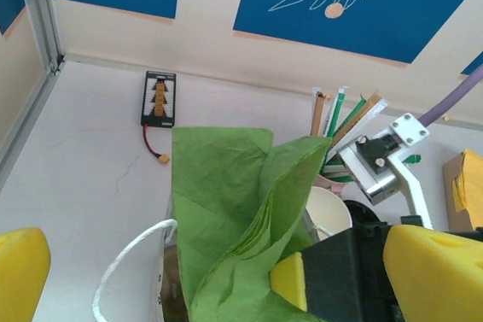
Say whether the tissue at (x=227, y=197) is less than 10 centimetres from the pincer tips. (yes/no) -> no
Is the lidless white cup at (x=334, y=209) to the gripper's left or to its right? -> right
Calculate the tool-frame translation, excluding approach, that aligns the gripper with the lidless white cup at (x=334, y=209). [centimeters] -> 17 centimetres right, 25 centimetres down
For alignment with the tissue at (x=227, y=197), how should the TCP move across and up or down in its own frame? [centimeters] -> 1 centimetre right, 9 centimetres down
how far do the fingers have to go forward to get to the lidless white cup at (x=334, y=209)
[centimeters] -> 30 centimetres
